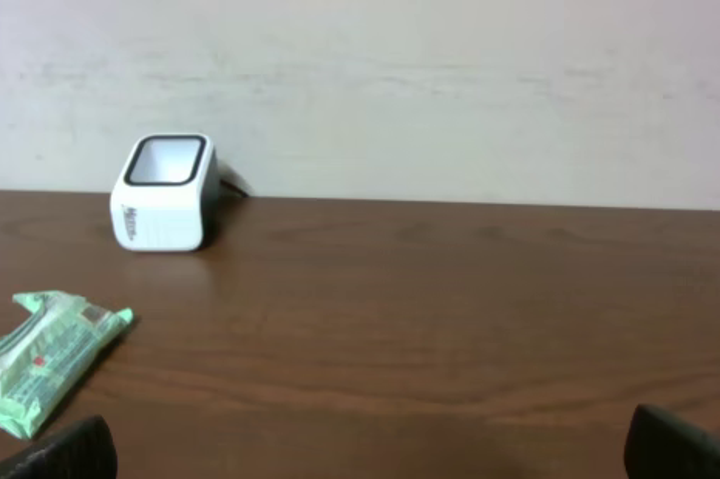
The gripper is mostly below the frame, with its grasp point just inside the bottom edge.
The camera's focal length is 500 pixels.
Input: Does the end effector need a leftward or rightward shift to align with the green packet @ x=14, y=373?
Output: Left.
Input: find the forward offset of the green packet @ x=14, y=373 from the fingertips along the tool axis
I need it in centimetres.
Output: About 17.2 cm.
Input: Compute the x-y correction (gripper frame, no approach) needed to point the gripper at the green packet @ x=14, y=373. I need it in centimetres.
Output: 20.8 cm to the left, 10.5 cm down.
